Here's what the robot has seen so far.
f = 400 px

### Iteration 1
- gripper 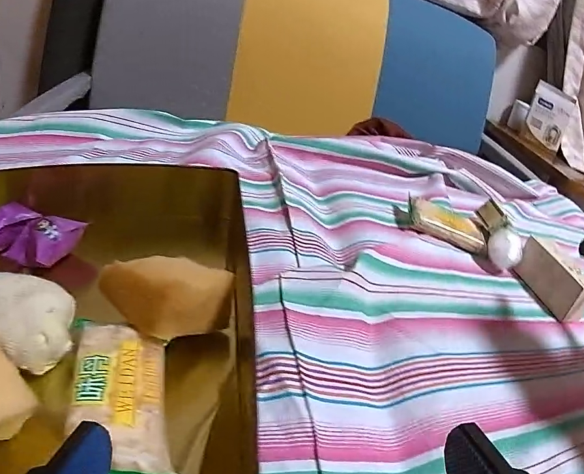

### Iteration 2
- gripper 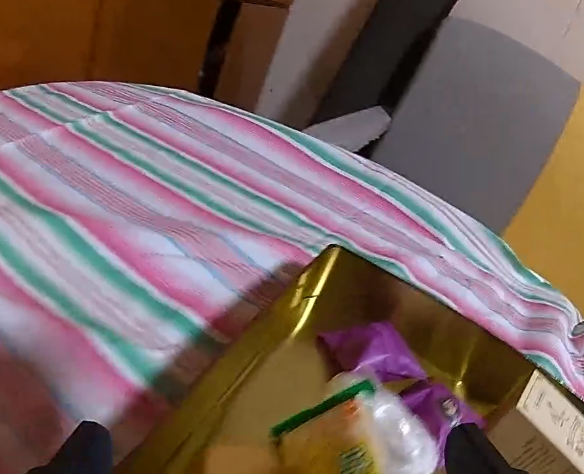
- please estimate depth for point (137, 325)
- 22.7 centimeters
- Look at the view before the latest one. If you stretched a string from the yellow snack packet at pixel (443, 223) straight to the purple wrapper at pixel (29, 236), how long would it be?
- 40.2 centimeters
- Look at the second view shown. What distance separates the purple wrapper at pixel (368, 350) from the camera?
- 22.5 centimeters
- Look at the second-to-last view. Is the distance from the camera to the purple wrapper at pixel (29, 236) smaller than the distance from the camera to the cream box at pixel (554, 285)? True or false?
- True
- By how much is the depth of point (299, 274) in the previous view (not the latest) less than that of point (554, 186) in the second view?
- 50.0 centimeters
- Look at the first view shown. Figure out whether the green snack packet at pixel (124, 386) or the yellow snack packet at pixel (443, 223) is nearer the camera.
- The green snack packet
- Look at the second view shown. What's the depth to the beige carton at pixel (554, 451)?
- 17.9 centimeters
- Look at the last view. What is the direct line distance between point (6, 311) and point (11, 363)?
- 3.8 centimeters
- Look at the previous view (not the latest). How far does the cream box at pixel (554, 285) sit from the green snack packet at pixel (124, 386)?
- 41.2 centimeters
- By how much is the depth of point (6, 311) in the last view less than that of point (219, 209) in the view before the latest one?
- 15.0 centimeters
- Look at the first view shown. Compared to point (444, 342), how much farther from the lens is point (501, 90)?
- 105.6 centimeters
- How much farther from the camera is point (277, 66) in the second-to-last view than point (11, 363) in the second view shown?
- 78.7 centimeters
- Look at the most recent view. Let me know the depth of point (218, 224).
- 33.3 centimeters
